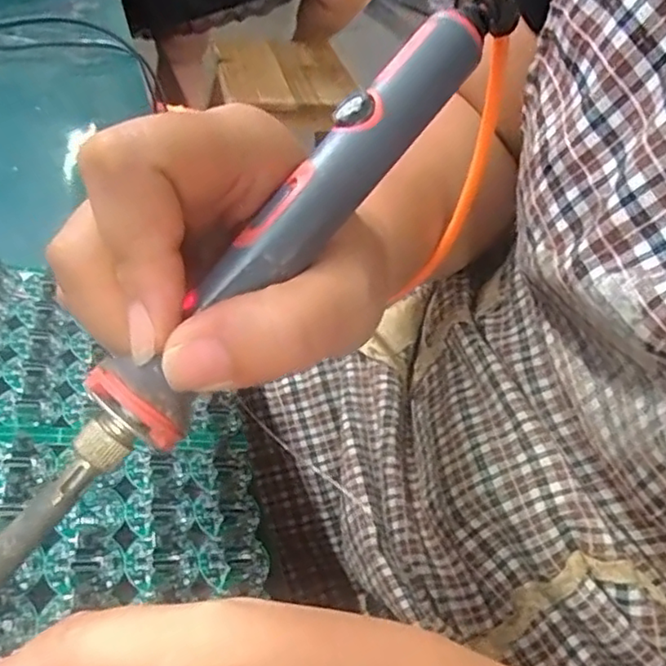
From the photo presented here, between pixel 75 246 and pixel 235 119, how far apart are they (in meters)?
0.050

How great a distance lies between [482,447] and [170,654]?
209 millimetres

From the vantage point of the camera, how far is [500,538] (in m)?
0.288

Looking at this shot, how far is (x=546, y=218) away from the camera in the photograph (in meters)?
0.227

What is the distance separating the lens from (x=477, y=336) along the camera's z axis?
326mm

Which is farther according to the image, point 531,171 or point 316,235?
point 531,171

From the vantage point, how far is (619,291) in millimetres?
190

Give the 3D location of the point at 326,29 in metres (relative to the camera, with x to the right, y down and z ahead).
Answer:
(-0.015, -0.646, 1.372)

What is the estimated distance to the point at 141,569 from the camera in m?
0.181

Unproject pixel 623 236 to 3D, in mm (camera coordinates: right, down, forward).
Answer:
(86, -29, 195)

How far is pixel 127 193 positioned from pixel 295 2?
4.742ft

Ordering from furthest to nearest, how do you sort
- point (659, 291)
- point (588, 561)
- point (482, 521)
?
1. point (482, 521)
2. point (588, 561)
3. point (659, 291)

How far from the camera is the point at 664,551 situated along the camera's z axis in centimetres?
24.3

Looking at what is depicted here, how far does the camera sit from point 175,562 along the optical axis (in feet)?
0.610

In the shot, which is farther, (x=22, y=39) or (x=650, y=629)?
(x=22, y=39)

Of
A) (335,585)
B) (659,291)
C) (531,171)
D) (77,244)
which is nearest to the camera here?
(77,244)

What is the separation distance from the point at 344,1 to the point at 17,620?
143.1cm

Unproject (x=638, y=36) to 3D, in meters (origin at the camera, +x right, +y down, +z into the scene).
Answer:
(0.091, -0.089, 0.198)

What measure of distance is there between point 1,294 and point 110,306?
13.2 centimetres

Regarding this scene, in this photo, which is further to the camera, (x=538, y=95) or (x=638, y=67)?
(x=538, y=95)

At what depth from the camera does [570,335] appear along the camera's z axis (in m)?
0.245

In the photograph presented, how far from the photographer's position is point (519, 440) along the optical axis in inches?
11.35
